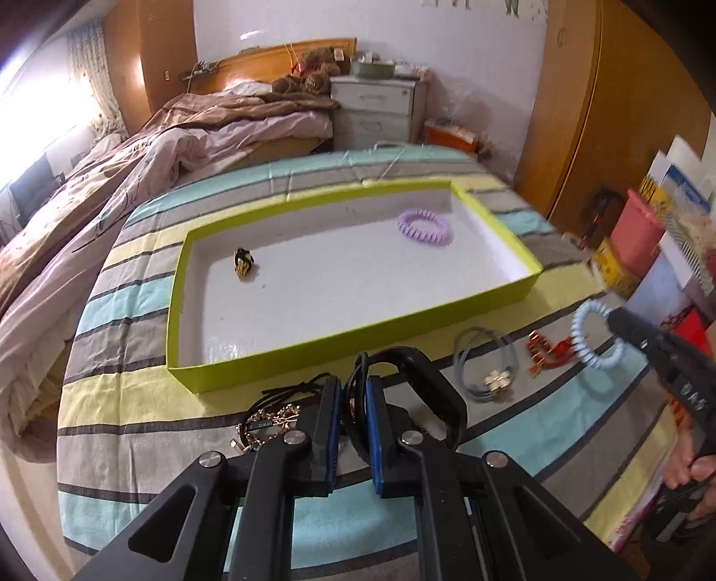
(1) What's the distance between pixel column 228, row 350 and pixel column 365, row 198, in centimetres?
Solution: 19 cm
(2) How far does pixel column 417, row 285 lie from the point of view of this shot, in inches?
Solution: 8 in
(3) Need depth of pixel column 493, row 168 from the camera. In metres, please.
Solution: 1.35 m
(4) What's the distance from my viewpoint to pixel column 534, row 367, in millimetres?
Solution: 168 mm
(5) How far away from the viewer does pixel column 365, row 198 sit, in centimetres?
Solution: 26 cm
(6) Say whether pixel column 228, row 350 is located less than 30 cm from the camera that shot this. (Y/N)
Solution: Y
